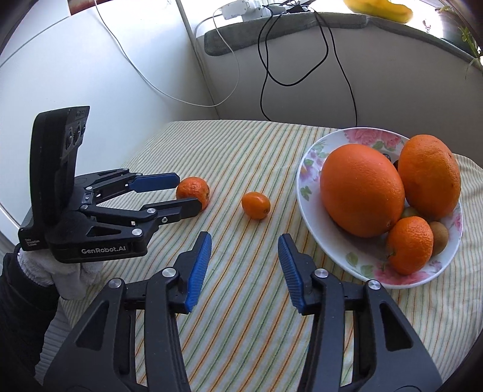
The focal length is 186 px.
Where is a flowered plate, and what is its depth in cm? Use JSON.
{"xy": [301, 180], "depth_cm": 15.2}
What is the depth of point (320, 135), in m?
0.24
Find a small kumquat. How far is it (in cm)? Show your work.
Pixel: (255, 205)
Opposite edges: (244, 194), (266, 216)
Apparent size = √((266 − 244)² + (216 − 194)²) = 31 px
Actual size ≈ 2.9 cm
Distance = focal length × actual size / apparent size = 186 × 2.9 / 31 = 17.4 cm
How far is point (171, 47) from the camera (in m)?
0.36
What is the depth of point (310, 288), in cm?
6.9
